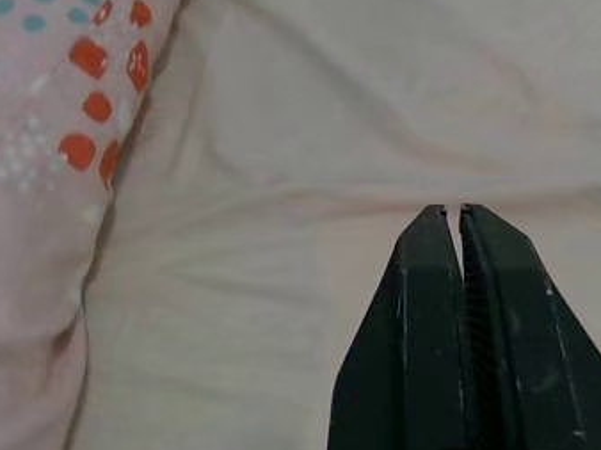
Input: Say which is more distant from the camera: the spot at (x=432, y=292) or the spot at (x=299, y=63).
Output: the spot at (x=299, y=63)
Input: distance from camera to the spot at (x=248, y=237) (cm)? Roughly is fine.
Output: about 39 cm
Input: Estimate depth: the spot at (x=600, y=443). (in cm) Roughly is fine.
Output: about 7 cm
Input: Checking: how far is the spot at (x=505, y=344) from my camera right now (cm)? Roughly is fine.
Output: about 8 cm
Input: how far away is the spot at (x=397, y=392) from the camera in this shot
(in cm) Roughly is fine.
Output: about 8 cm
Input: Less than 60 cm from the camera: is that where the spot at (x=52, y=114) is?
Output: yes
